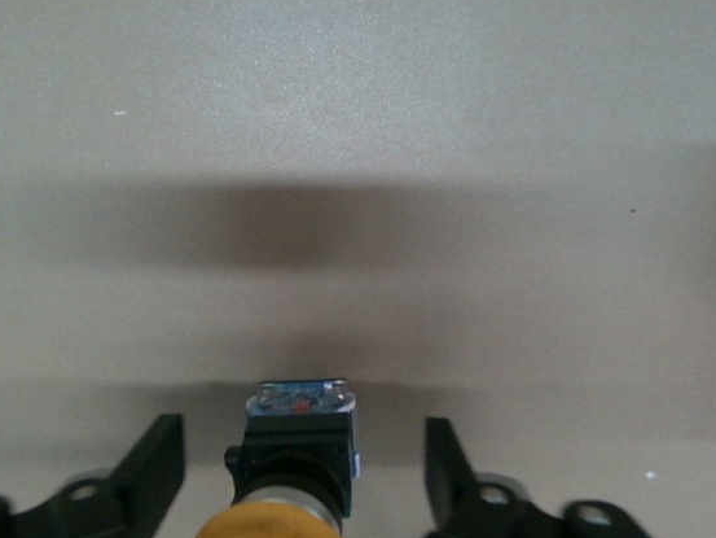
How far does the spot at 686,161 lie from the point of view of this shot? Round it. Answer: 17 cm
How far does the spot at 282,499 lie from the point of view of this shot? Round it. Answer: 11 cm
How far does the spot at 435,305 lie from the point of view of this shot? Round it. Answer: 18 cm
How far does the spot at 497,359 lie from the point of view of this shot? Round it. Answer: 19 cm
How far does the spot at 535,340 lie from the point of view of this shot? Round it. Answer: 18 cm
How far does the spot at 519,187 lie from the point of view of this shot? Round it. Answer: 17 cm
